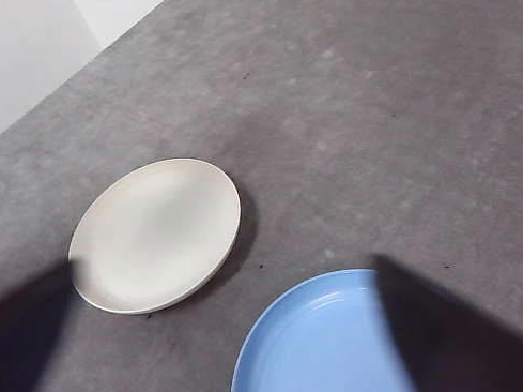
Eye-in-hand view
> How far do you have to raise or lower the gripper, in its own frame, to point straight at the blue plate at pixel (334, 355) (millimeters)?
down 220 millimeters
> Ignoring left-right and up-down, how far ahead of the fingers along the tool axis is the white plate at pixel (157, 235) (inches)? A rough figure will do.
around 15 inches
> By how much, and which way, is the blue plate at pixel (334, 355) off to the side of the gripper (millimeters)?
right 88 millimeters
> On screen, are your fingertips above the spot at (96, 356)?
yes
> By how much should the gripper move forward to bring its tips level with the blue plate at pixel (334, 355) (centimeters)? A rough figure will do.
around 20 centimeters
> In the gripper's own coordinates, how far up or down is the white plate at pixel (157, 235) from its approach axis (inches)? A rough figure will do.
down 8 inches
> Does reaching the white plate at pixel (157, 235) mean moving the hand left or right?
left
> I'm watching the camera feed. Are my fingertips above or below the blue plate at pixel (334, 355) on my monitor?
above
